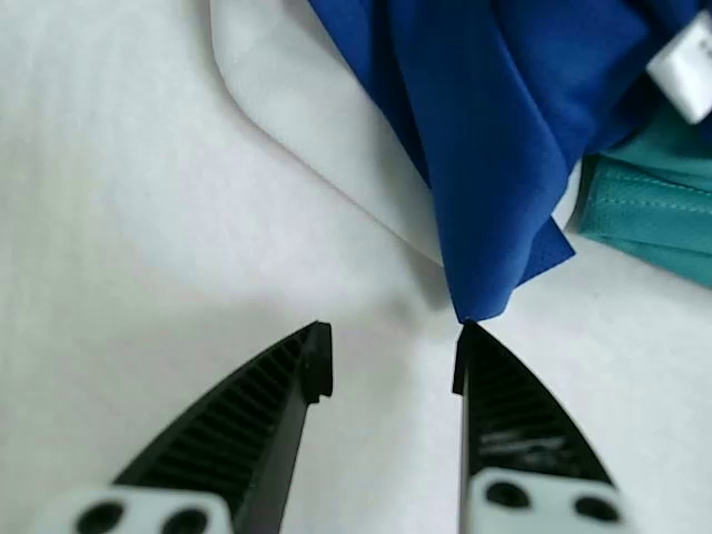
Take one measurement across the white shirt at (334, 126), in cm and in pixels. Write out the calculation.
True size ≈ 2.8 cm
Opposite edges: (295, 153), (372, 101)
Size in the image = √((372 - 295)² + (153 - 101)²) = 93 px
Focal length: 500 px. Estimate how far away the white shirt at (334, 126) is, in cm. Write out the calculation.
Distance = focal length · true size / size in the image = 500 · 2.8 / 93 = 15.1 cm
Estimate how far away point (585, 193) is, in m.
0.148
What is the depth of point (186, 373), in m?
0.141
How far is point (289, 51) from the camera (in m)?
0.154
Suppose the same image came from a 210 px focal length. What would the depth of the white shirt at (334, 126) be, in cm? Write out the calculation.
Distance = focal length · true size / size in the image = 210 · 2.8 / 93 = 6.3 cm
